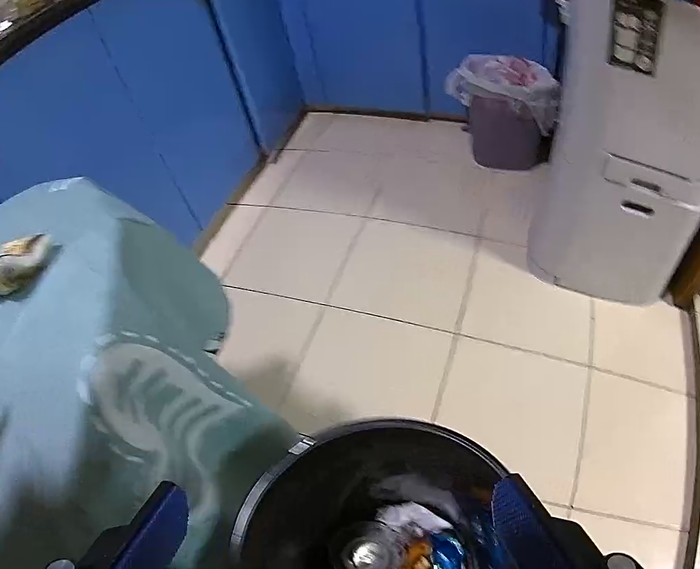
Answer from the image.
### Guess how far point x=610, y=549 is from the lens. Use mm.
524

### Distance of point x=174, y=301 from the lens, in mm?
320

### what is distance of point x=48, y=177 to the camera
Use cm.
61.6

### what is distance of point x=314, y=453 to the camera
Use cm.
29.3

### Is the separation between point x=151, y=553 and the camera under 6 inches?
Yes

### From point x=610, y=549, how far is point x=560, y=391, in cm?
32.8

